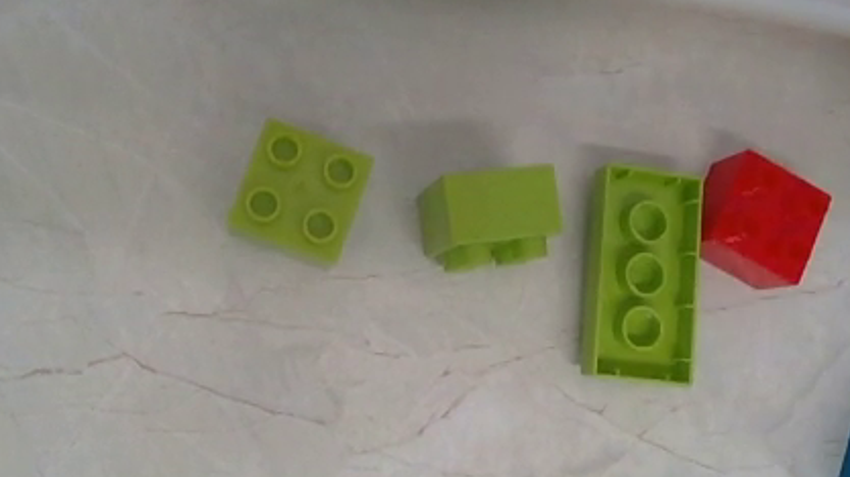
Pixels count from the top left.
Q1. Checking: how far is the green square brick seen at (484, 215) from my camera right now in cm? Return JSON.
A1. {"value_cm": 21.2}

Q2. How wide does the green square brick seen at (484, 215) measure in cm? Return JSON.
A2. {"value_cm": 4.0}

